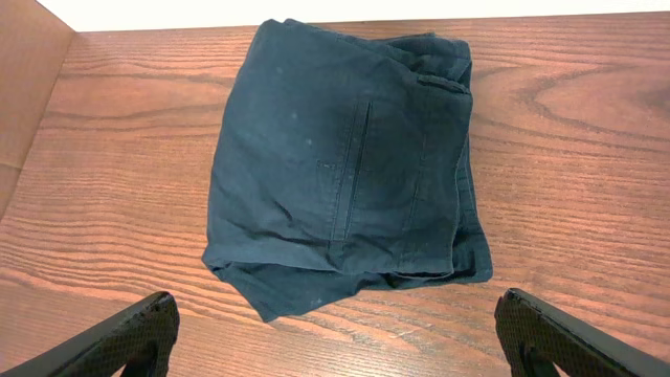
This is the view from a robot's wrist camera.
Q1. does the navy garment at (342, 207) fall within 5in of gripper tips
(Y/N)
A1. N.

